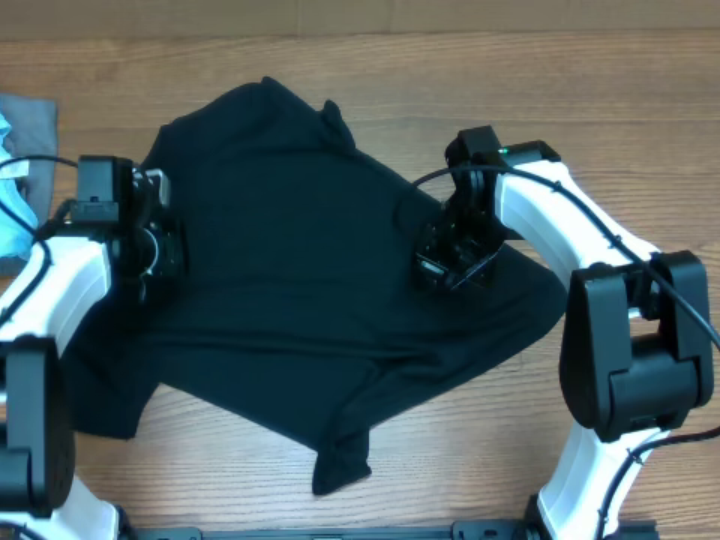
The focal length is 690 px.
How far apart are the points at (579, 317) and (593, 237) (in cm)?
7.5
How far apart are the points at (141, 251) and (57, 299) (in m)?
0.237
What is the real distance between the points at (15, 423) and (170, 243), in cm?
39.1
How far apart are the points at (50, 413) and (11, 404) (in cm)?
2.6
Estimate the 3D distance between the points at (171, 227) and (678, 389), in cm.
54.9
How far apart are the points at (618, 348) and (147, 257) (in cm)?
50.1
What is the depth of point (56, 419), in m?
0.472
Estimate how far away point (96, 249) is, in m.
0.617
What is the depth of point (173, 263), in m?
0.817
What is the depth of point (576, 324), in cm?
51.1
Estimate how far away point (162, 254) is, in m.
0.816
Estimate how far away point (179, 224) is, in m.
0.815
